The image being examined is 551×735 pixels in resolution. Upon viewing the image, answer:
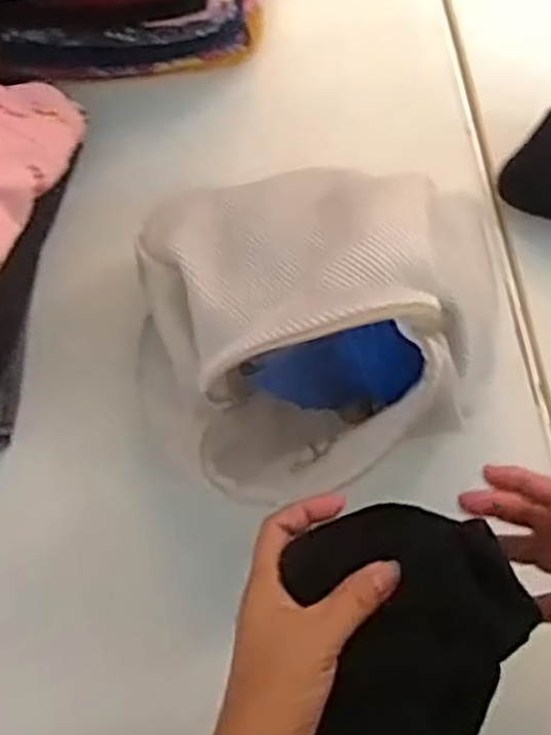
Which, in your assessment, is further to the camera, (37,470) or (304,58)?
(37,470)

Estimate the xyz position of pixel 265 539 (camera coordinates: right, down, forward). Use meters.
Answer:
(-0.002, 0.088, 0.460)

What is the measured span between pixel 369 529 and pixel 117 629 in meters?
0.363

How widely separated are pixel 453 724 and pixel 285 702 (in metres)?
0.083

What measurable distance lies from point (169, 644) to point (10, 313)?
0.316 meters

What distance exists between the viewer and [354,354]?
1.687ft

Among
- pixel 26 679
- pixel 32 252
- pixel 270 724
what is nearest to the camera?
pixel 270 724

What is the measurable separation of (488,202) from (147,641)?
45.6 cm

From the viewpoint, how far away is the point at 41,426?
718mm

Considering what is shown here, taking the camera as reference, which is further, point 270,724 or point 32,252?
point 32,252

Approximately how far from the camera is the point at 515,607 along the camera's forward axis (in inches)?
16.45

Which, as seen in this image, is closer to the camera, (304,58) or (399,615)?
(399,615)

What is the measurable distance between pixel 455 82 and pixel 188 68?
0.224 metres

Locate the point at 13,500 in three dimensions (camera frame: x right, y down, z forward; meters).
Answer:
(-0.204, 0.097, 0.714)

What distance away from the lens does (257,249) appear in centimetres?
53.4

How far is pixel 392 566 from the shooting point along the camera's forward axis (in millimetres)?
432

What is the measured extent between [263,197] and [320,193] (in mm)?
39

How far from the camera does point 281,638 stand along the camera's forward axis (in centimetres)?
42.2

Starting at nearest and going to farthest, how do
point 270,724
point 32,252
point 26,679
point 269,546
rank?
point 270,724
point 269,546
point 32,252
point 26,679

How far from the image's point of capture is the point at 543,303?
1.946ft

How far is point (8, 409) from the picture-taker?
0.616m

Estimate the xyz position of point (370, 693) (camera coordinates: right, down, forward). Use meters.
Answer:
(0.051, 0.155, 0.430)

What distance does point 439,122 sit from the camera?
62.3 centimetres
